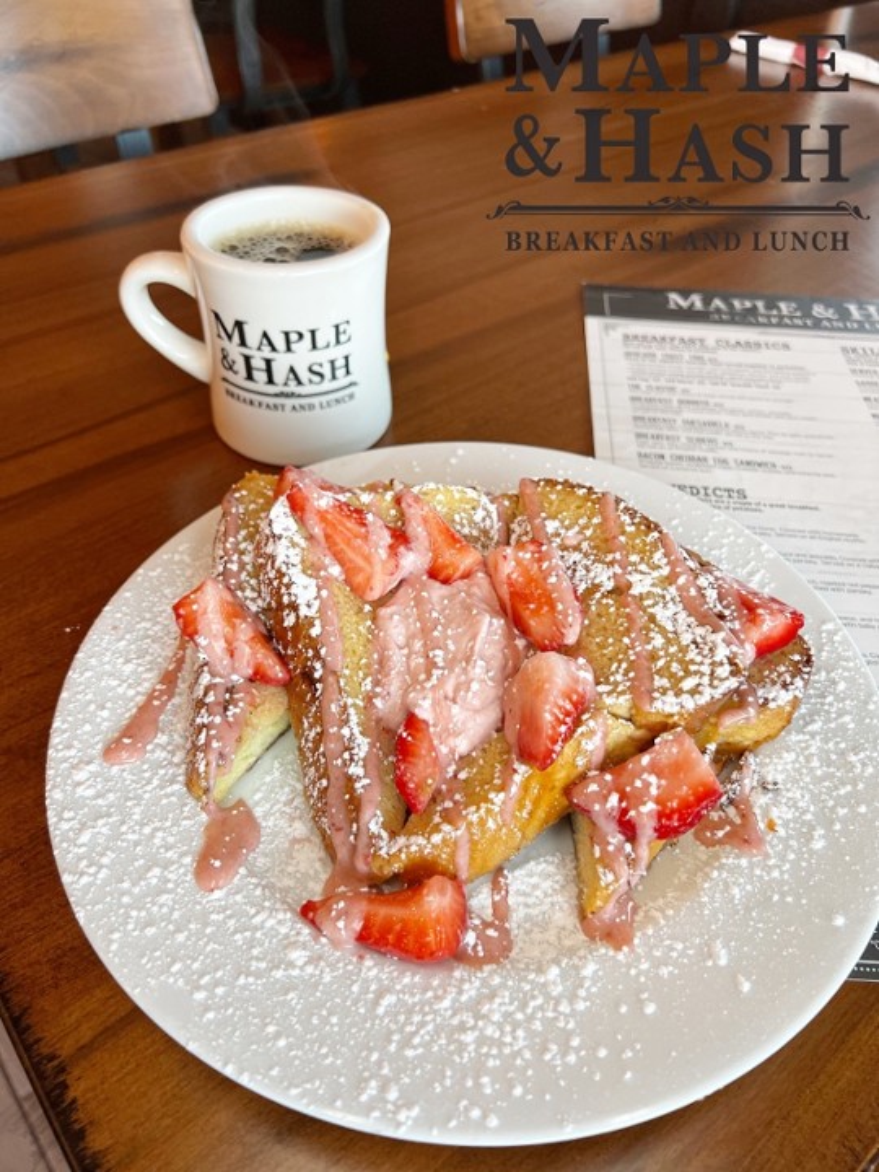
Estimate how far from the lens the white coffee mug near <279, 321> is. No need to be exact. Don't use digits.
twenty-two inches

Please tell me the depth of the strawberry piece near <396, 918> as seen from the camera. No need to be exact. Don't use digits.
seventeen inches

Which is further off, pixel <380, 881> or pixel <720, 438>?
pixel <720, 438>

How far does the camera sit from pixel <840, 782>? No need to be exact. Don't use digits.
nineteen inches

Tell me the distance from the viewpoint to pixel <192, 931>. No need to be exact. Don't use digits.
seventeen inches

